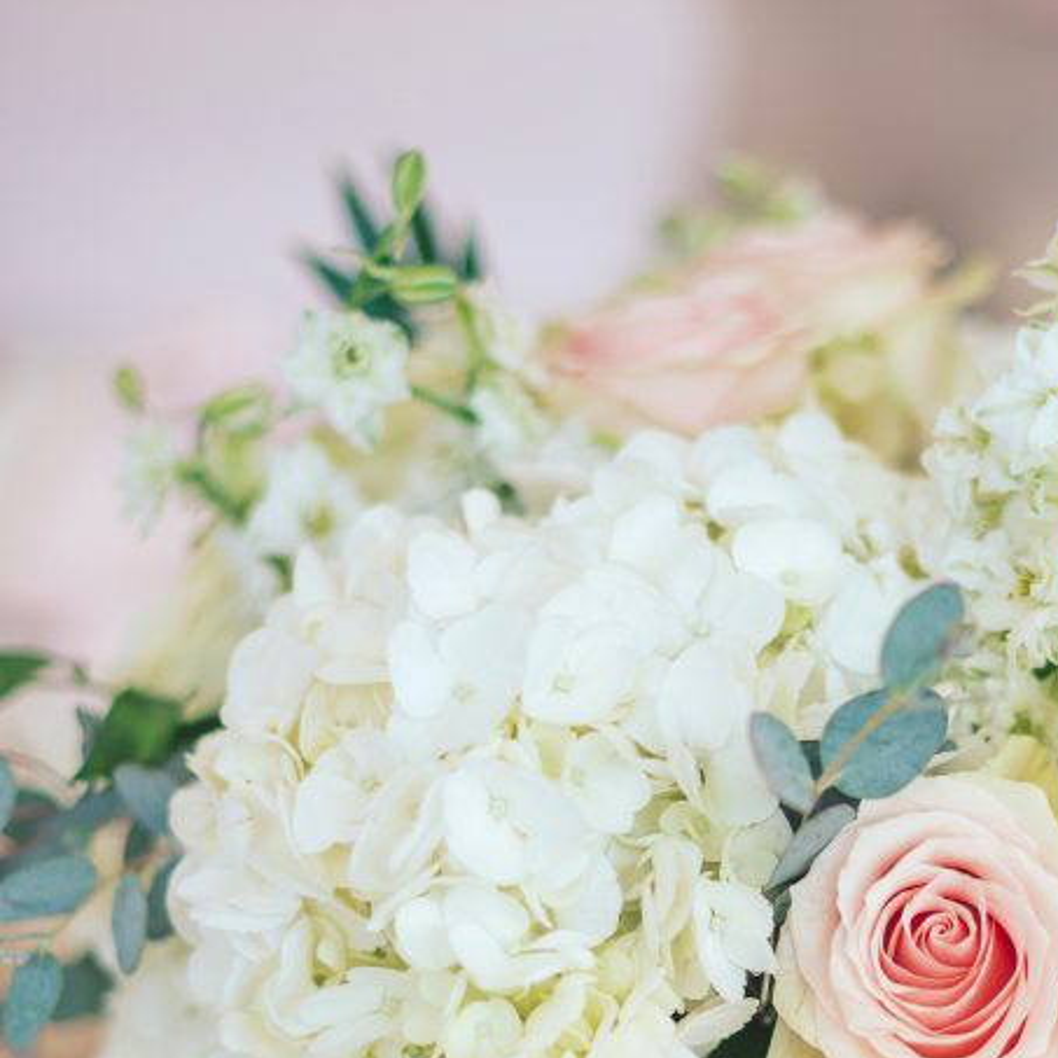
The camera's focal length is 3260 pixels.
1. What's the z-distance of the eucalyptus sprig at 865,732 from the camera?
approximately 21 in
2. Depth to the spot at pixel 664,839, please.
approximately 21 in
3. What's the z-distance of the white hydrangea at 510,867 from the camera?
approximately 21 in
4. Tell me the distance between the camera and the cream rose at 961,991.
approximately 21 in
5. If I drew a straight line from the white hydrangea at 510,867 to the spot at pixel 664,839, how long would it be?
approximately 1 in
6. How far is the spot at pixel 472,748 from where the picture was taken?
approximately 21 in
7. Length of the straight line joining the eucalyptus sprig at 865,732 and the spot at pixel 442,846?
approximately 3 in
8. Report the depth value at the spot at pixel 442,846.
approximately 21 in
